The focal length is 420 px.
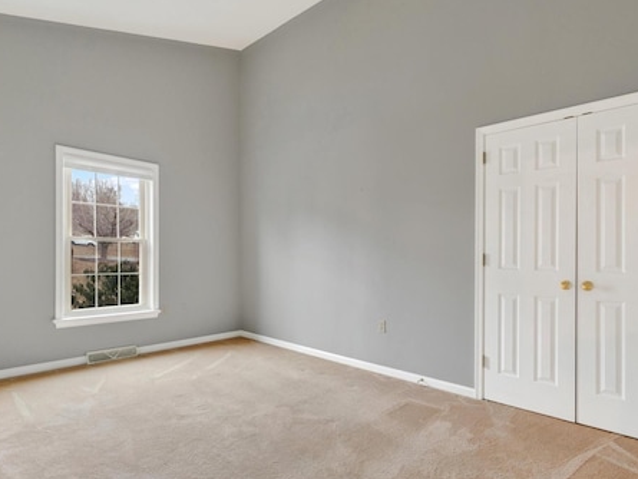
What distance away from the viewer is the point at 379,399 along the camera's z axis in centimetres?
340

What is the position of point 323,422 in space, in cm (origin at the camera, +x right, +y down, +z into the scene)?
(4, 130, 299)

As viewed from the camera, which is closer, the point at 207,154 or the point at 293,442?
the point at 293,442

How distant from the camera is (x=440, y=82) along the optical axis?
367 centimetres

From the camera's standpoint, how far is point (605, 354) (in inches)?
105

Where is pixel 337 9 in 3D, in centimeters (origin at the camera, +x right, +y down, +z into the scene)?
(21, -244, 459)

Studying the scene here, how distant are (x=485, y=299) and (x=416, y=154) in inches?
56.2

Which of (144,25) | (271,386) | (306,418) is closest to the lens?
(306,418)

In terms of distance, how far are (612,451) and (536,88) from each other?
8.18 feet

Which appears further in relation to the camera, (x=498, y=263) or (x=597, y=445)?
(x=498, y=263)

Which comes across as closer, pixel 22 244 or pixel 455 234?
pixel 455 234

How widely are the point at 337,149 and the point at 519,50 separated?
198 cm

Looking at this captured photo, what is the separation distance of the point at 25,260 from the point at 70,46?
2226 millimetres

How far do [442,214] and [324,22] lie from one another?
262 centimetres

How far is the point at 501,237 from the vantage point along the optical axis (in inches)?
128

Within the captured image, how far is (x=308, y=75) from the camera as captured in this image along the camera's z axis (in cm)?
491

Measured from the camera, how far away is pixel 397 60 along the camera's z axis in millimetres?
3994

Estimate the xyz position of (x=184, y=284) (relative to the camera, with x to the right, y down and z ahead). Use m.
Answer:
(-1.67, 0.57, 5.42)

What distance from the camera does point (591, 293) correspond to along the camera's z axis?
2762mm

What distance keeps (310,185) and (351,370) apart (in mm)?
2090

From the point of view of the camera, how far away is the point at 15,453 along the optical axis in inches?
104

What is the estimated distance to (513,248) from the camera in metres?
3.18

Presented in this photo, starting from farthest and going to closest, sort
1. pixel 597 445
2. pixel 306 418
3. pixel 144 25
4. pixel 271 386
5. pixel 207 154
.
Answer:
1. pixel 207 154
2. pixel 144 25
3. pixel 271 386
4. pixel 306 418
5. pixel 597 445
